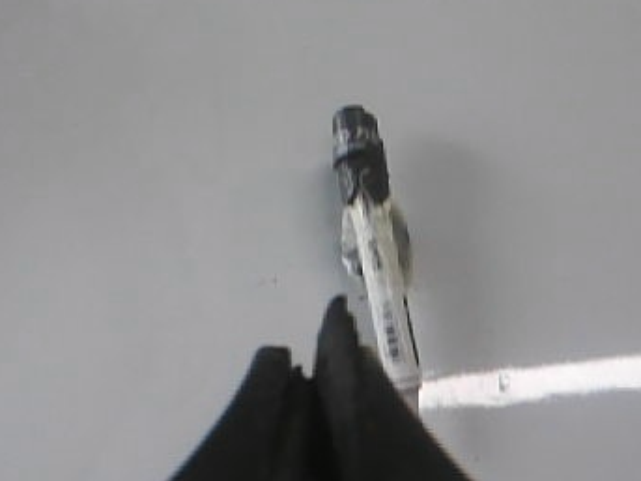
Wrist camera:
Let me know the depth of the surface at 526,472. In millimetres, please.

about 364 millimetres

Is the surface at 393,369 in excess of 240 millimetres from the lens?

yes

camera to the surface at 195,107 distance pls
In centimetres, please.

about 40.9 centimetres

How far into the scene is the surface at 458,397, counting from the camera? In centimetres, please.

about 37.2 centimetres

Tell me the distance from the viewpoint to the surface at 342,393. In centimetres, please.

about 10.8 centimetres

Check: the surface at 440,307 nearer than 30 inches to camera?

yes

